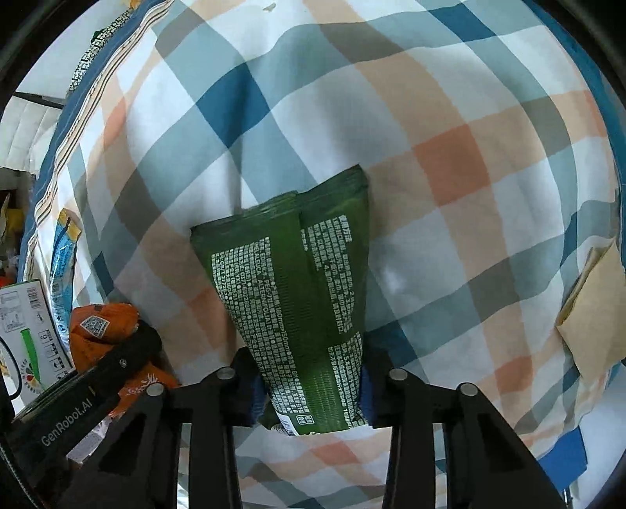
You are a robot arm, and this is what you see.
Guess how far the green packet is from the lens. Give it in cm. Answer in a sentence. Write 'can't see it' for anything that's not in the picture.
It's roughly 7.9 centimetres from the lens.
